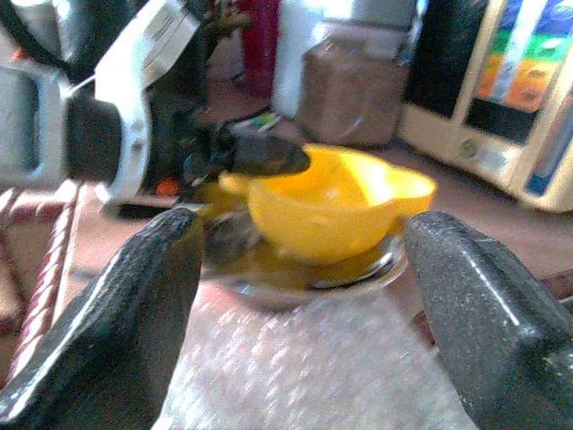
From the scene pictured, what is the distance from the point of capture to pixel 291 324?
168 mm

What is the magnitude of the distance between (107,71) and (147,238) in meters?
0.16

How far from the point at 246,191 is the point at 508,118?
268 mm

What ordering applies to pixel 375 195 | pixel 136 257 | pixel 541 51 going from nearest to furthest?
1. pixel 136 257
2. pixel 375 195
3. pixel 541 51

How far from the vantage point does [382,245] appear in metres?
0.23

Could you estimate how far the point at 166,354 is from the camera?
0.07 metres

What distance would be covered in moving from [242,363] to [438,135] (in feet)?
1.17

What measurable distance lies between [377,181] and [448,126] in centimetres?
18.5

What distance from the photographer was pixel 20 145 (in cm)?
14.9

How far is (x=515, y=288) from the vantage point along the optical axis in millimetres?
62

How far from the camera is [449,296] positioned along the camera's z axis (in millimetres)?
76

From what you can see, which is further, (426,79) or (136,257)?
(426,79)

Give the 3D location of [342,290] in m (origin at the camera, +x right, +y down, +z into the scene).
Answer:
(0.030, 0.042, 0.184)

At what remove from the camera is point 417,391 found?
0.14 meters

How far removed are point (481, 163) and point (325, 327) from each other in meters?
0.29

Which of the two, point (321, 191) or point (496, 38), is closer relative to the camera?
point (321, 191)

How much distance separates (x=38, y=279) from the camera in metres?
0.23

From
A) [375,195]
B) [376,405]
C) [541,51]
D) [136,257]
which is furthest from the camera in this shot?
[541,51]

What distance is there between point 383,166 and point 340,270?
0.09 m

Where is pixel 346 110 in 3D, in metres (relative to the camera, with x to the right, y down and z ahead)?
(0.074, -0.117, 0.427)

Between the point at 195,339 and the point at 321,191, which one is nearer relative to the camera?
the point at 195,339

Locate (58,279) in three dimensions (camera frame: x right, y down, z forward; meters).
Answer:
(-0.138, 0.043, 0.218)

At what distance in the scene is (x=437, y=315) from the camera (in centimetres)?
8.3
